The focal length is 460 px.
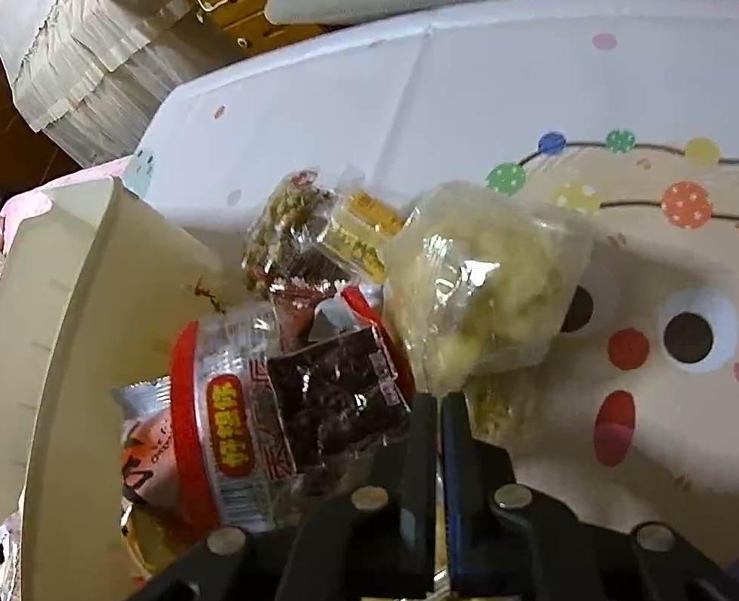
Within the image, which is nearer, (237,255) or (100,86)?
(237,255)

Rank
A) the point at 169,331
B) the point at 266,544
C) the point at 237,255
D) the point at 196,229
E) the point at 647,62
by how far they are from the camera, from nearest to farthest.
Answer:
the point at 266,544 < the point at 647,62 < the point at 169,331 < the point at 237,255 < the point at 196,229

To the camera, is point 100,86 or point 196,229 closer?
point 196,229

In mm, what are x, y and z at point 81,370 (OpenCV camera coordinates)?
(-135, 33, 183)

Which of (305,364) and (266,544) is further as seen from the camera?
(305,364)

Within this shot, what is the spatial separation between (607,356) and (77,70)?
1.880 meters

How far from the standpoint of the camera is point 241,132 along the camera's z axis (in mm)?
311

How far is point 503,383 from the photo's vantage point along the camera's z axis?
0.149m

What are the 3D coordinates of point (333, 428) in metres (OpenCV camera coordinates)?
(-0.010, 0.032, 0.113)

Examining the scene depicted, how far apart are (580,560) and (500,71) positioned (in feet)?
0.720

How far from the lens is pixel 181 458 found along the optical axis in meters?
0.111

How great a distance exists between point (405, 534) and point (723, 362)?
0.392 ft

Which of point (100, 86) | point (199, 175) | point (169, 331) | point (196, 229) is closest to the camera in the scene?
point (169, 331)

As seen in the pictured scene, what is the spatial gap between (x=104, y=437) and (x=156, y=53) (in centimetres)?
137.1

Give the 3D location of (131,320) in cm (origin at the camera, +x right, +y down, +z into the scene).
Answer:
(-11.7, 1.0, 20.3)

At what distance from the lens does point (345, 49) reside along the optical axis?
28.4 centimetres

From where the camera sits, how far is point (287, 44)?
1.162 m

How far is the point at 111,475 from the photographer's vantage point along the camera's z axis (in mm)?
199

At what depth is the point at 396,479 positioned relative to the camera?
0.084 metres

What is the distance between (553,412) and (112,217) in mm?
199

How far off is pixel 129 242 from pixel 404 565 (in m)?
0.190

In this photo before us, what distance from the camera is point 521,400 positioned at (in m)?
0.149

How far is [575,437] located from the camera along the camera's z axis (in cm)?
13.7
